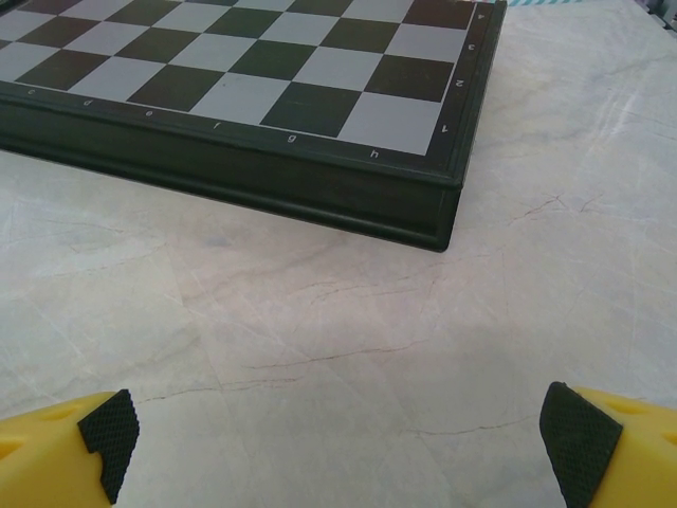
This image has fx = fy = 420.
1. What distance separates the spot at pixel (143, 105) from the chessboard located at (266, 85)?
About 6.5 cm.
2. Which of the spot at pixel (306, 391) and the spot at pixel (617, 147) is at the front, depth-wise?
The spot at pixel (306, 391).
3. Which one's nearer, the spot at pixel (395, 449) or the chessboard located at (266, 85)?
The spot at pixel (395, 449).
